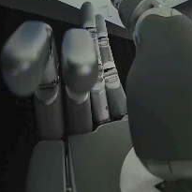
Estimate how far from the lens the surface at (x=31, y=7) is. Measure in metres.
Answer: 0.193 metres
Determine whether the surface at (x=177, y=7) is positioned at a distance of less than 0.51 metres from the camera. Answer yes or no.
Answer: Yes
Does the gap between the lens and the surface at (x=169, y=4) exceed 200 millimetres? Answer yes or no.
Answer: Yes
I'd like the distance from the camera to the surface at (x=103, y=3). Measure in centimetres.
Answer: 20.5 centimetres
